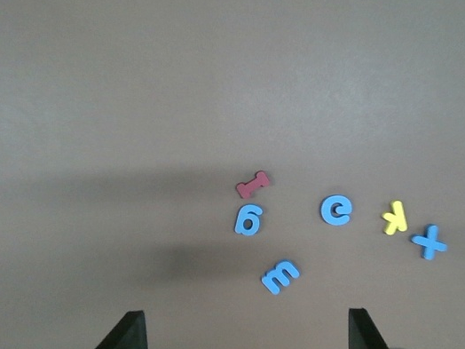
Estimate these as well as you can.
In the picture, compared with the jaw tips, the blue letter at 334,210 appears higher.
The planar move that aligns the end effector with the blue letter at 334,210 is 79 millimetres to the right and 16 millimetres up.
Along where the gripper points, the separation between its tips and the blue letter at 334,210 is 194 millimetres.
